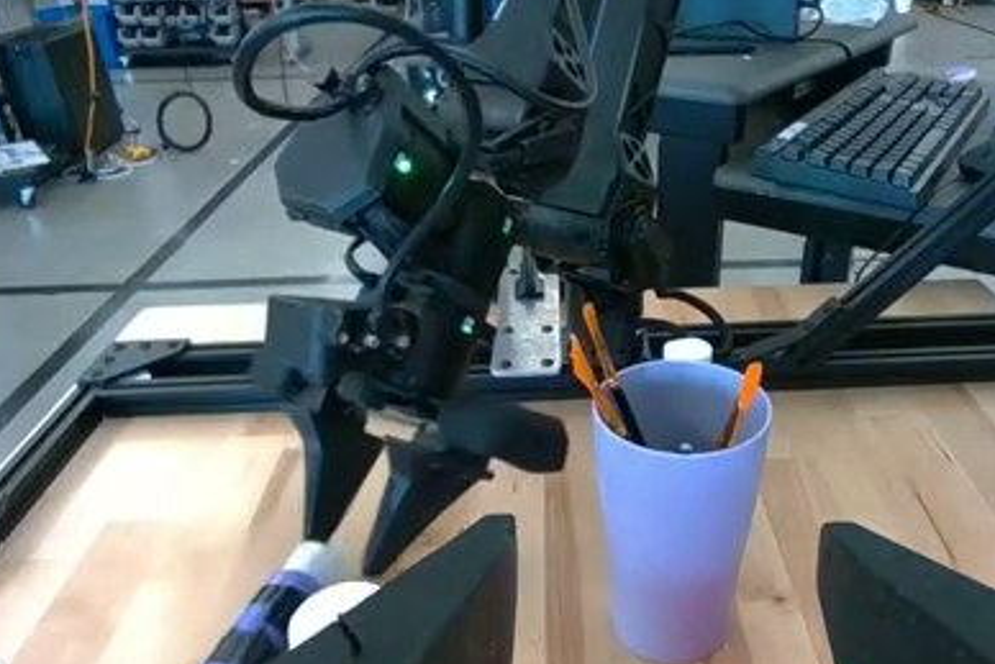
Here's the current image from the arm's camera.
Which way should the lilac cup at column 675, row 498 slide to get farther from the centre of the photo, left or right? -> Right.
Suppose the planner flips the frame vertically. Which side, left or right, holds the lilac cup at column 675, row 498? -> Right.
